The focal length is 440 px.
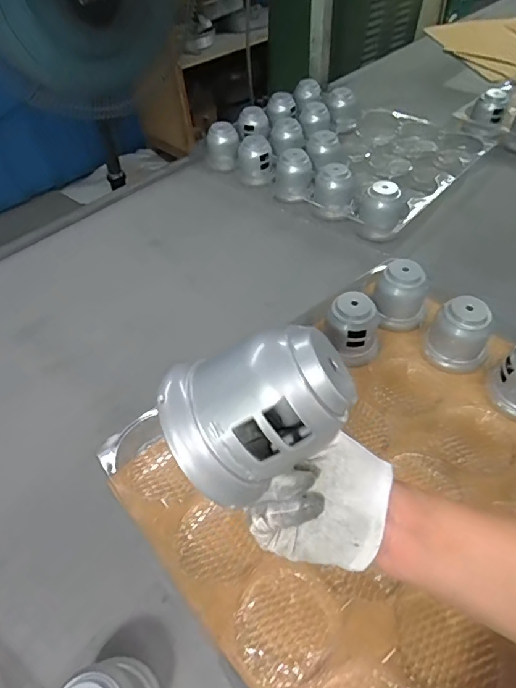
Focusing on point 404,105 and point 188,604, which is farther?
point 404,105

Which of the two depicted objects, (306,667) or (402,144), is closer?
(306,667)

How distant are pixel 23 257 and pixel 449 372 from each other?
2.665ft

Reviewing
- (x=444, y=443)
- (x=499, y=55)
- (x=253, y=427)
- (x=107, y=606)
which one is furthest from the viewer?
(x=499, y=55)

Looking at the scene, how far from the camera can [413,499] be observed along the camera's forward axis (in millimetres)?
278

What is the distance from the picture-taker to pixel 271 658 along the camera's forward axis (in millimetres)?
407

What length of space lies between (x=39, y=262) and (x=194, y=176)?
391 millimetres

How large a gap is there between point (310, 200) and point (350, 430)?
0.53 m

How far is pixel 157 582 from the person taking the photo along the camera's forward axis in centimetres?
45.8

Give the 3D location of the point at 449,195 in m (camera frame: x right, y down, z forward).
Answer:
(0.397, -0.308, 0.904)

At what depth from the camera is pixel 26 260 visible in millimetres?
869

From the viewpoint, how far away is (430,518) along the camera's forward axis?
27.1 cm

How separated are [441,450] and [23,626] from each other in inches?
19.72

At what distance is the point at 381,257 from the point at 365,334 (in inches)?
10.13

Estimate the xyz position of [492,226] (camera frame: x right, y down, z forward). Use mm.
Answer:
(488, -244, 906)

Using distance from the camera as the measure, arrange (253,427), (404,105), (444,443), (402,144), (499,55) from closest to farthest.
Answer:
1. (253,427)
2. (444,443)
3. (402,144)
4. (499,55)
5. (404,105)

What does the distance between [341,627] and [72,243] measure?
2.668 ft

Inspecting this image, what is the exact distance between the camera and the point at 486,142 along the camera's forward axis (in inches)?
40.92

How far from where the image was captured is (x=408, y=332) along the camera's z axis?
671 millimetres

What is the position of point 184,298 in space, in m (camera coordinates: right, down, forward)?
(-0.141, -0.087, 0.834)

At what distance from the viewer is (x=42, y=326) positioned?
2.545ft

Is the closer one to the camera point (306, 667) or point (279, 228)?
point (306, 667)

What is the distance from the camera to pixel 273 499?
260 mm
